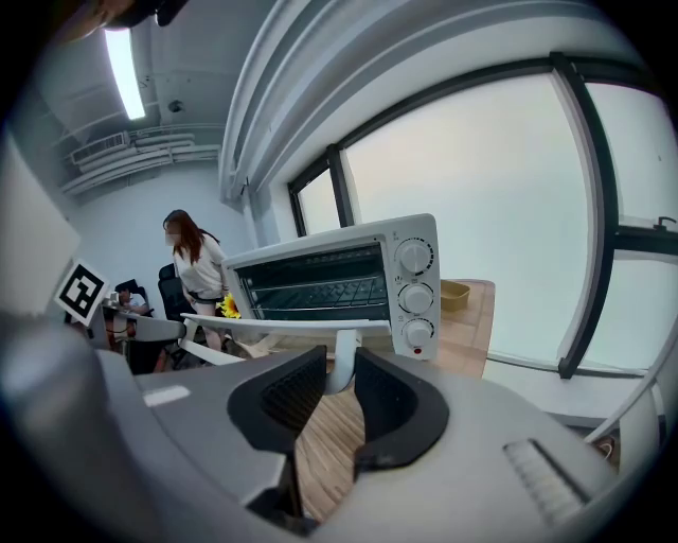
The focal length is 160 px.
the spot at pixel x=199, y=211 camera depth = 189.0 centimeters
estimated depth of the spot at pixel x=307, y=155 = 127.2 centimeters
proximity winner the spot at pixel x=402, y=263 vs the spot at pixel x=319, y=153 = The spot at pixel x=402, y=263
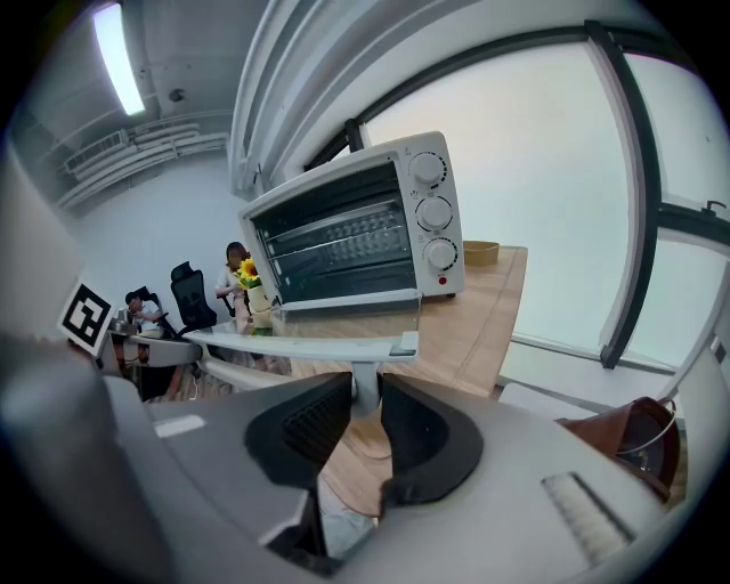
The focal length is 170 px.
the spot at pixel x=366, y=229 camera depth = 29.2 centimeters
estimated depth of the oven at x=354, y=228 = 29.8 centimeters
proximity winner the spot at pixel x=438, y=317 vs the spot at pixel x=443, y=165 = The spot at pixel x=443, y=165
